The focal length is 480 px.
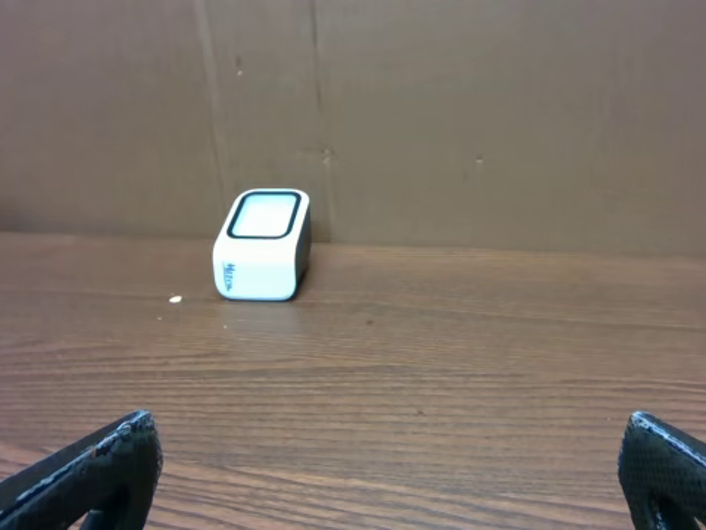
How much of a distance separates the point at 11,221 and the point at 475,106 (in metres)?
0.723

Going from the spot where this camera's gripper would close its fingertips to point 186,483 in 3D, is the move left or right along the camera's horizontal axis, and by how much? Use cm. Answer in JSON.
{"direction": "left", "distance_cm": 11.3}

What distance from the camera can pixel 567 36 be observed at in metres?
0.501

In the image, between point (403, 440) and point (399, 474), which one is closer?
point (399, 474)

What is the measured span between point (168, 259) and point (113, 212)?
0.159 metres

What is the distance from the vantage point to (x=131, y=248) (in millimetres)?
680

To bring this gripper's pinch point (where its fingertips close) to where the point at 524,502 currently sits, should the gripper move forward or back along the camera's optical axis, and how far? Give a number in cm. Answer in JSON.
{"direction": "forward", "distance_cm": 18.6}

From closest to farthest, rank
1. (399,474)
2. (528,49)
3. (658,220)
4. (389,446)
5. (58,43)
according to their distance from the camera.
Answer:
1. (399,474)
2. (389,446)
3. (528,49)
4. (658,220)
5. (58,43)

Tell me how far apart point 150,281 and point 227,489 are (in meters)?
0.339

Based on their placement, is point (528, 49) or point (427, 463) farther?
point (528, 49)

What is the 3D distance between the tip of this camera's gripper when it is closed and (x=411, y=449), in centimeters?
25.0

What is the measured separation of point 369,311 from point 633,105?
1.232 feet

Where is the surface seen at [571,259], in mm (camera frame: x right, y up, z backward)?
(273, 6, -576)

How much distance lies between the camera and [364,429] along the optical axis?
345mm

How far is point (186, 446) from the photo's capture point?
0.341m

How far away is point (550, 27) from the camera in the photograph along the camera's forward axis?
0.500m

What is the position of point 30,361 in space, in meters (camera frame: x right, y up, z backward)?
(-0.288, -0.086, -0.446)

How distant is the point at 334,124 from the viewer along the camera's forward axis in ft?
1.959

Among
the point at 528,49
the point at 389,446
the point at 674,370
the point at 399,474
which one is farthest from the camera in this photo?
the point at 528,49

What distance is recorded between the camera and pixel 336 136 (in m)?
0.603

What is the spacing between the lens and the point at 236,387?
0.395 meters

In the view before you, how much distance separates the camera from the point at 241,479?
1.024 feet

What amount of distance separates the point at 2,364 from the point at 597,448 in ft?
1.636

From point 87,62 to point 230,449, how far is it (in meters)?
0.554

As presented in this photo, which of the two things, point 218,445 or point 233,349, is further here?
point 233,349

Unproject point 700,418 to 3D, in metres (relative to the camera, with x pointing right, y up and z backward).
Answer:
(0.254, -0.112, -0.328)

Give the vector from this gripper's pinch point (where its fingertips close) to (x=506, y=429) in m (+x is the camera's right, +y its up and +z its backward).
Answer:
(0.104, -0.083, -0.240)
